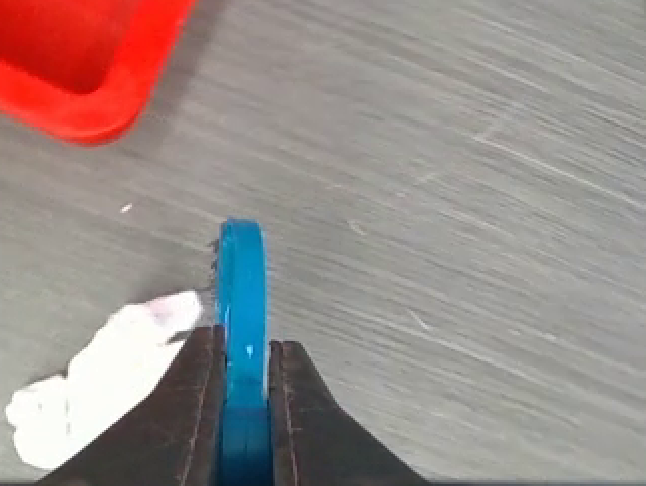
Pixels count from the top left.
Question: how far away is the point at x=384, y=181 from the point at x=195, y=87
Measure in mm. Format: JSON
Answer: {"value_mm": 89}

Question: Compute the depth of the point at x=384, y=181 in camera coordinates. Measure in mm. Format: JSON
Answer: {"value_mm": 338}

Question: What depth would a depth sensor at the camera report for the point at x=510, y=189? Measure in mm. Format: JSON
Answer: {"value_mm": 351}

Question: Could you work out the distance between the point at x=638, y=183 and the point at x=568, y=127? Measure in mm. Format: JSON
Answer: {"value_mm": 42}

